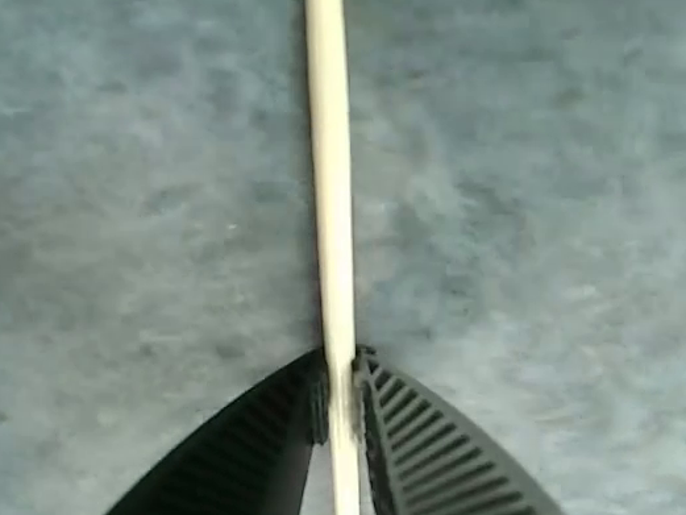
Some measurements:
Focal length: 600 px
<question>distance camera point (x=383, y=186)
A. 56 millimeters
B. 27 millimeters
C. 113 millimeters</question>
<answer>C.</answer>
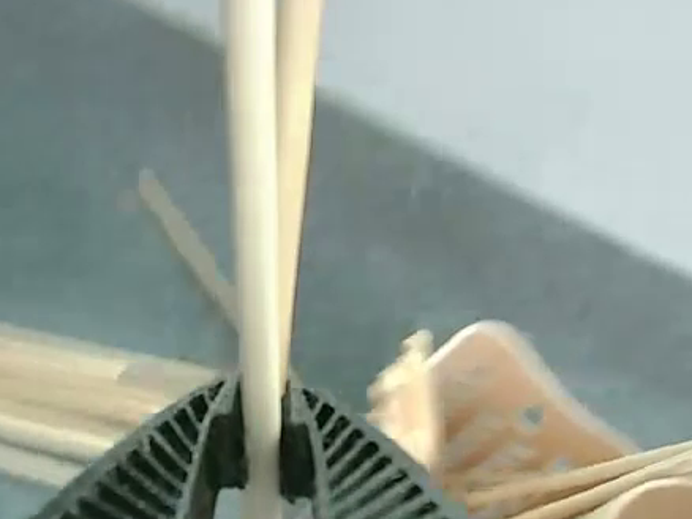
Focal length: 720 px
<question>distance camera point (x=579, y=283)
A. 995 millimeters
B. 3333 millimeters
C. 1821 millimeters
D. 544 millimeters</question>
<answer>D.</answer>
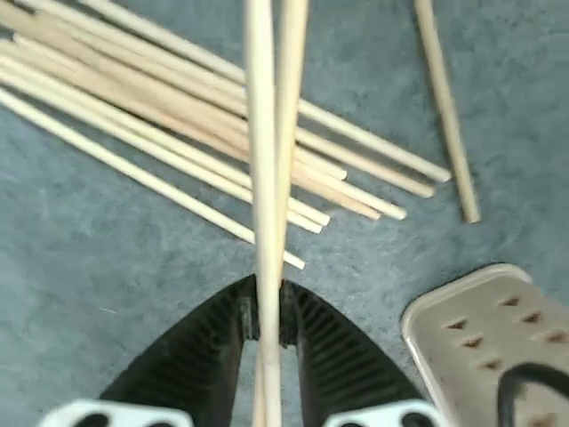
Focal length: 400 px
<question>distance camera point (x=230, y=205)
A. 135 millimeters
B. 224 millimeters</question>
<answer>B.</answer>
